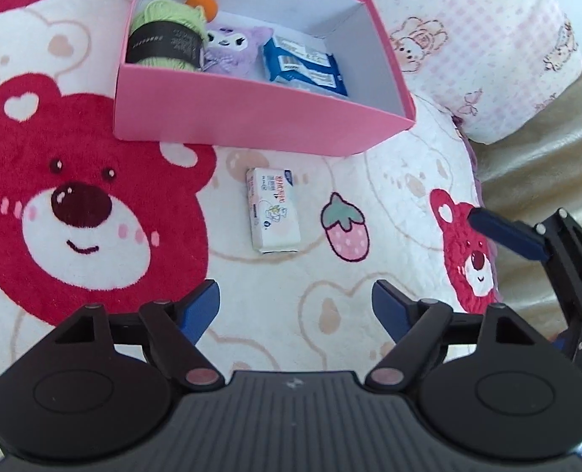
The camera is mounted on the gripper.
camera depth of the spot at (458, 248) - 468 mm
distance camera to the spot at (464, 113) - 561 mm
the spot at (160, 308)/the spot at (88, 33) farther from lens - the spot at (88, 33)
